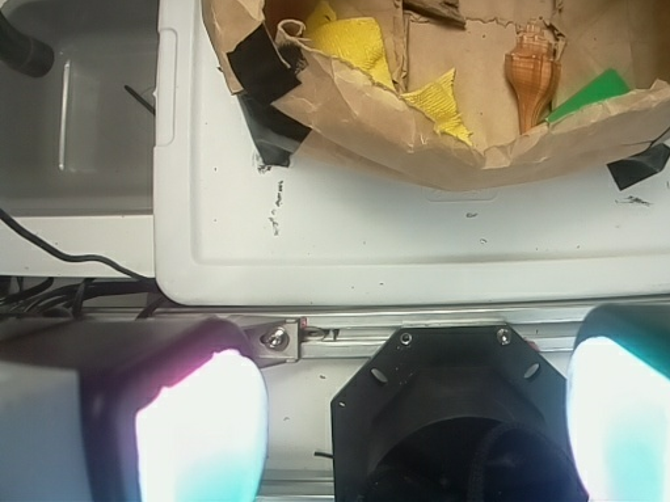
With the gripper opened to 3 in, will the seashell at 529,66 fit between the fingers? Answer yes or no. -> yes
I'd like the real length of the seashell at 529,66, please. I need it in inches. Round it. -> 2 in
